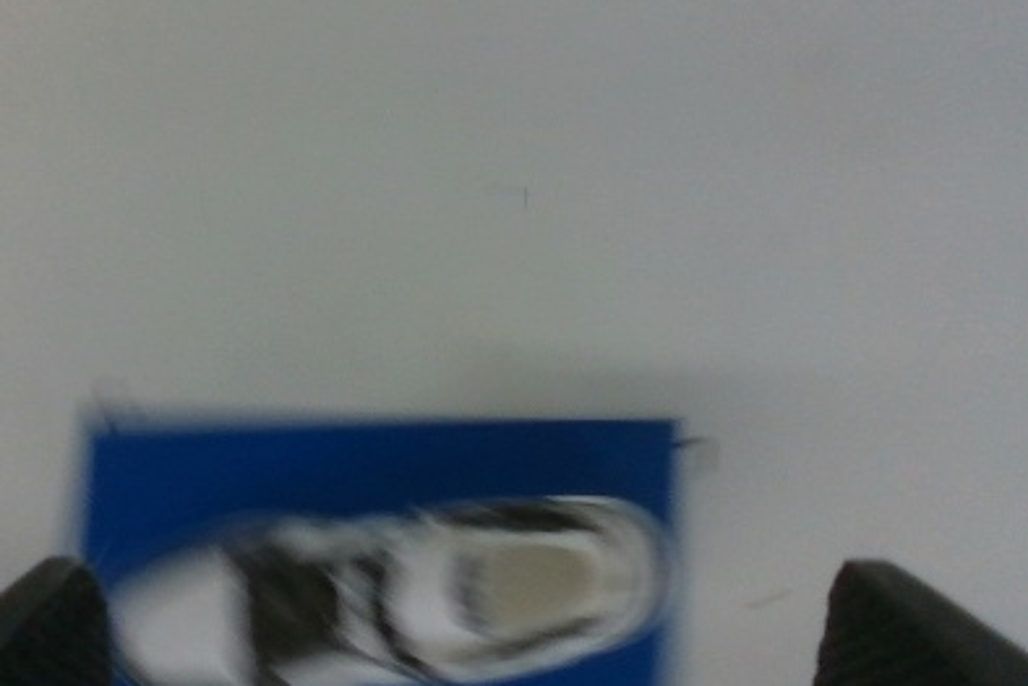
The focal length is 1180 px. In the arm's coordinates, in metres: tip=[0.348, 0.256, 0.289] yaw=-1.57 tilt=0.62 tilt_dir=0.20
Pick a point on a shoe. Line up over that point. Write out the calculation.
Shoe: pixel (397, 603)
Going straight down, the gripper lands at: (525, 635)
Offset right in the image ≈ -0.034 m
Offset up in the image ≈ 0.008 m
Image right, in the arm's axes = (cos(yaw), sin(yaw)) = (cos(-1.57), sin(-1.57)) = (0.001, -1.000)
Image up, in the arm's axes = (-sin(yaw), cos(yaw)) = (1.000, 0.001)
Move = offset right * image right + offset up * image up = -0.034 * (0.001, -1.000) + 0.008 * (1.000, 0.001) = (0.008, 0.034) m
New position = tip + move = (0.348, 0.256) + (0.008, 0.034) = (0.356, 0.290) m
Length of the move = sqrt(0.008^2 + 0.034^2) = 0.035 m
Lined up before the move (within 0.02 m)? 0.035 >= 0.02, so no
